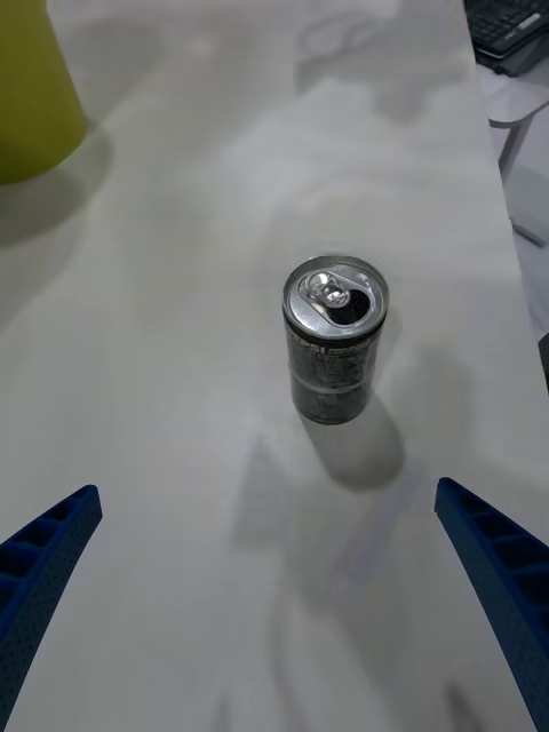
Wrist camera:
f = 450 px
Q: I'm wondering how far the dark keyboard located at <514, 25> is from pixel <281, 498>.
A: It comes to 100.6cm.
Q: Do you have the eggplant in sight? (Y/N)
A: N
